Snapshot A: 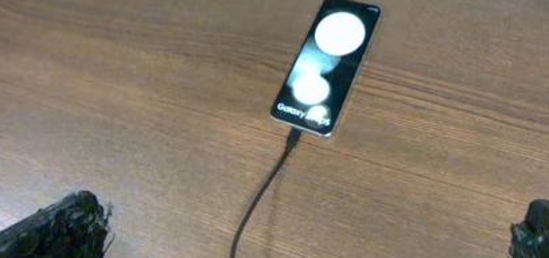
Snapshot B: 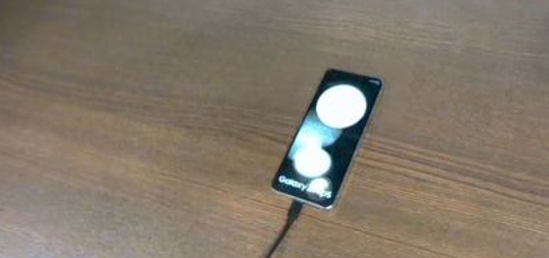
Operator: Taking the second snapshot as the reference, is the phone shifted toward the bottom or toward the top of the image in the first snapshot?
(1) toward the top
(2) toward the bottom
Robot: (1) toward the top
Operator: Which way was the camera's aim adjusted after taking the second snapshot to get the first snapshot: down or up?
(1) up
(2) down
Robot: (2) down
